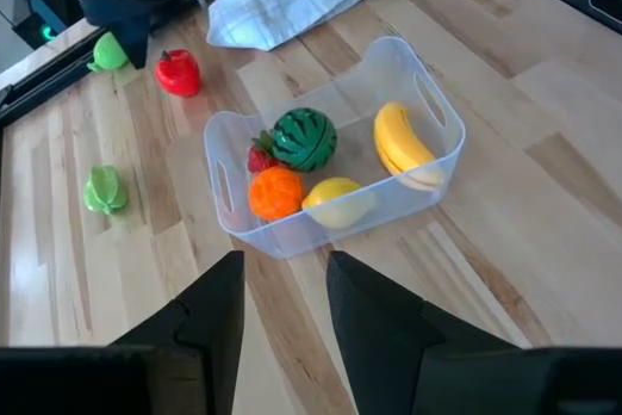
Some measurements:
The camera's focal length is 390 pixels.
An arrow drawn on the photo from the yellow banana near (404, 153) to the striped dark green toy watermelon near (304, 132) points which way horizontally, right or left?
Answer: Left.
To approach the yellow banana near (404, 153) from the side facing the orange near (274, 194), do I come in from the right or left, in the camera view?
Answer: Left.
